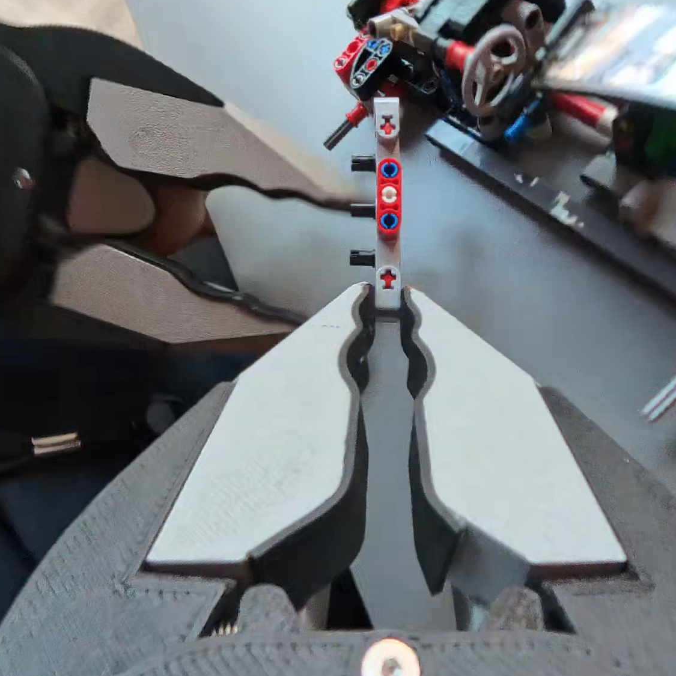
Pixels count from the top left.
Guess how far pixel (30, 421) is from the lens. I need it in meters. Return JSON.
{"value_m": 0.220}
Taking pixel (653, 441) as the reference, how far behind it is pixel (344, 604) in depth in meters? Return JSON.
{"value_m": 0.044}
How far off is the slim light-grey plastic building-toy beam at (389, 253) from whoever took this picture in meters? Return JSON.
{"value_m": 0.145}
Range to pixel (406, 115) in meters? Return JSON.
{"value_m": 0.213}
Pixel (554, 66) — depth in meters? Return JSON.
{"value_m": 0.128}
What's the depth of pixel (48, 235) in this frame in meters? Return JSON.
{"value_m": 0.169}
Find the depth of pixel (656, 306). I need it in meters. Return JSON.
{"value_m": 0.138}
